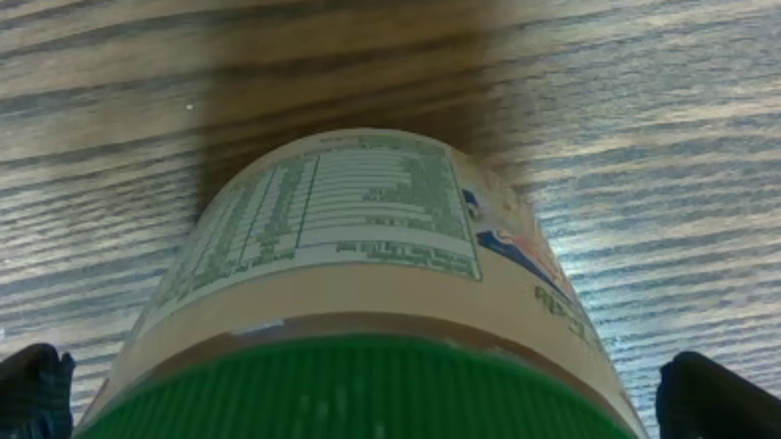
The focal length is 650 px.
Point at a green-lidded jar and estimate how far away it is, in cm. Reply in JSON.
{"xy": [362, 360], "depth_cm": 5.7}
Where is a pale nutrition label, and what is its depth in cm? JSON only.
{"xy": [354, 201], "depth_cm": 8.2}
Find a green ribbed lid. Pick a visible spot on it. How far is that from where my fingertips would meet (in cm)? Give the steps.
Where the fingertips would meet: at (380, 382), depth ≈ 9.5 cm
Green ribbed lid: at (340, 420), depth ≈ 5.1 cm
Ahead = object depth − fingertip depth = 5.1 − 9.5 = -4.4 cm
Right of the fingertips ≈ -0.3 cm
Down from the fingertips ≈ -1.3 cm
Straight-line distance = √(ahead² + right² + down²) = √((-4.4)² + (-0.3)² + (-1.3)²) = 4.6 cm
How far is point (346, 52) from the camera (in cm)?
11.0
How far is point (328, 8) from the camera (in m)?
0.11
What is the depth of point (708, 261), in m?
0.12
